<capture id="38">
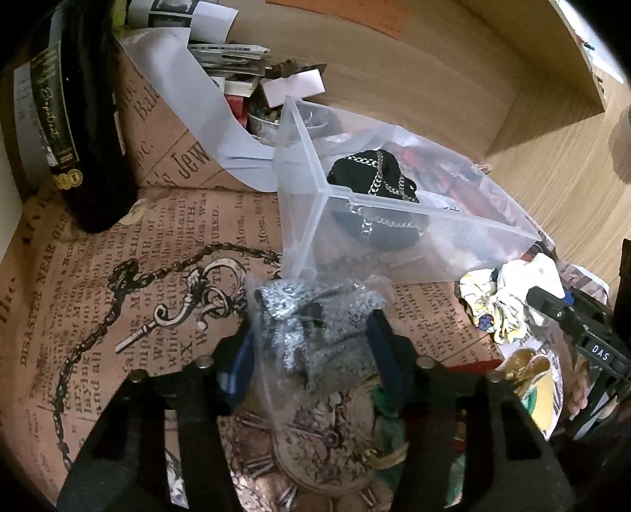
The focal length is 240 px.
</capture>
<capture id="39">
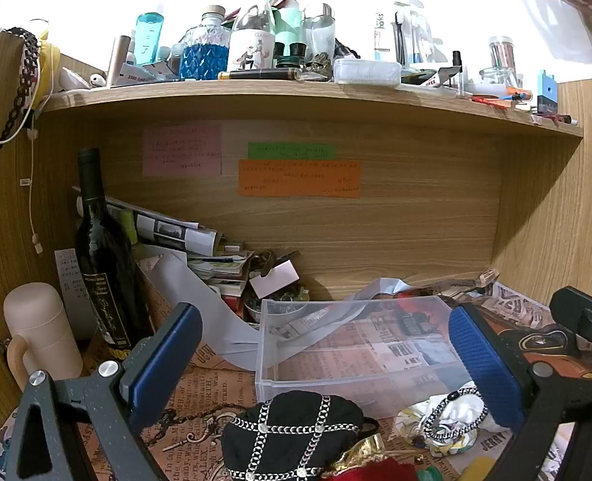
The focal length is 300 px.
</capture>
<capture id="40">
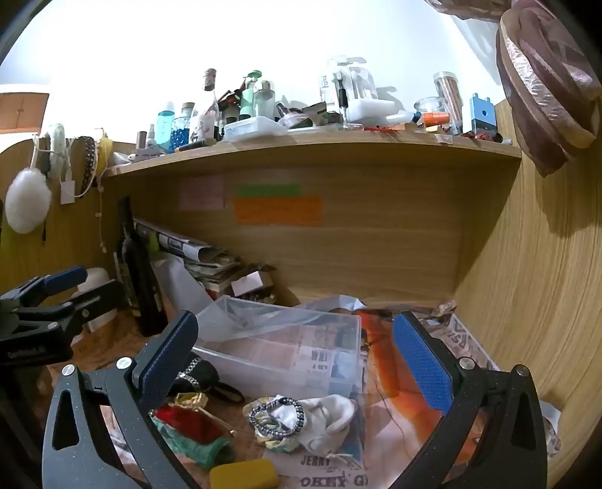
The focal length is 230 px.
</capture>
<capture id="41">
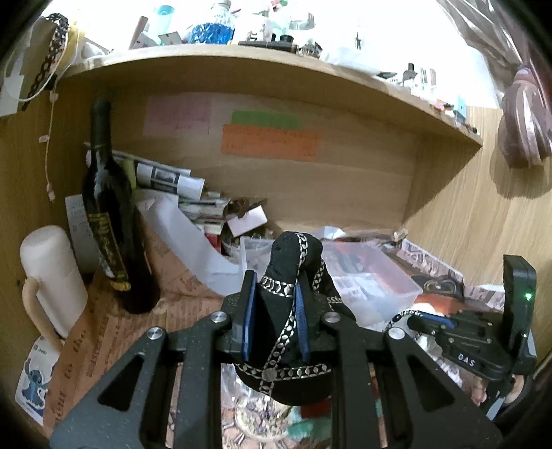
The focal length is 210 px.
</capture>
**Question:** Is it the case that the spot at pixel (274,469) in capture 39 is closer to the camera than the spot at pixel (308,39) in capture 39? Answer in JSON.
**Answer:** {"answer": true}

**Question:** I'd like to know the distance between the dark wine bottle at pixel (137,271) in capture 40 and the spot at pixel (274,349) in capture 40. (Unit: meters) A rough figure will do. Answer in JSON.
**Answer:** {"answer_m": 0.31}

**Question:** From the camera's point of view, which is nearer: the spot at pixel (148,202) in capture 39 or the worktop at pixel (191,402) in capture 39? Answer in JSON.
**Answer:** {"answer": "worktop at pixel (191,402) in capture 39"}

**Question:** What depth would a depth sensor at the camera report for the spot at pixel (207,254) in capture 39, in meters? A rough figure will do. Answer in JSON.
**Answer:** {"answer_m": 0.39}

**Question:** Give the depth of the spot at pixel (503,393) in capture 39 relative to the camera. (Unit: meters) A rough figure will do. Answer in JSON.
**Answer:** {"answer_m": 0.06}

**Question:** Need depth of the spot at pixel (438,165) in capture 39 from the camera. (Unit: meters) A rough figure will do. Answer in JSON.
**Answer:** {"answer_m": 0.50}

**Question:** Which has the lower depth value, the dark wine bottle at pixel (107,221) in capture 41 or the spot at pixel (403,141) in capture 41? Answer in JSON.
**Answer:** {"answer": "dark wine bottle at pixel (107,221) in capture 41"}

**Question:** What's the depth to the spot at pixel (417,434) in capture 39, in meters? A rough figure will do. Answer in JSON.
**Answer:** {"answer_m": 0.23}

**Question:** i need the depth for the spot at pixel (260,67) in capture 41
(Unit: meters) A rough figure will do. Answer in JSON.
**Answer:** {"answer_m": 0.20}

